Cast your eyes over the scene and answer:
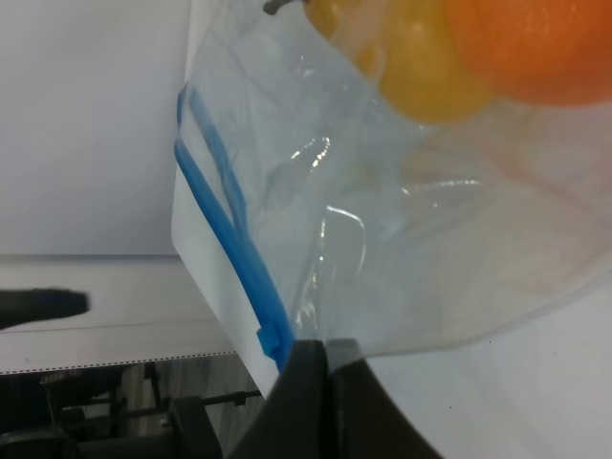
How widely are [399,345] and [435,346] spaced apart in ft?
0.083

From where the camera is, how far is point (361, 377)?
98 millimetres

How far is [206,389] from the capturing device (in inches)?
87.72

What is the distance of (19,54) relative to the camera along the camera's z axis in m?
0.654

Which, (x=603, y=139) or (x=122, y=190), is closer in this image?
(x=603, y=139)

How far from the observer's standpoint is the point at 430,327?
278 millimetres

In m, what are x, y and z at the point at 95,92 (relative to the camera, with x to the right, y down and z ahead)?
(-0.253, -0.170, 0.705)

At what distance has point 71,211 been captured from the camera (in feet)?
2.569

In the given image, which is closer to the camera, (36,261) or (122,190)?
(122,190)

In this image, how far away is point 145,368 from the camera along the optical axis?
9.661 ft

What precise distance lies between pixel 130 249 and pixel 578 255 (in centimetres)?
72.4

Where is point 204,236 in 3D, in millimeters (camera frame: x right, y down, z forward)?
(-110, 4, 636)

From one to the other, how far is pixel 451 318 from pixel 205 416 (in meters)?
0.321

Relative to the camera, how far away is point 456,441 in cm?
26.6

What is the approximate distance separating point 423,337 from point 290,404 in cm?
20.4

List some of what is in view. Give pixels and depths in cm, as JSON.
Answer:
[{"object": "bag", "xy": [401, 240], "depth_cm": 29.6}]

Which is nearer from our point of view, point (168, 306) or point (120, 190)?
point (120, 190)

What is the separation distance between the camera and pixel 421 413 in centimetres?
29.0
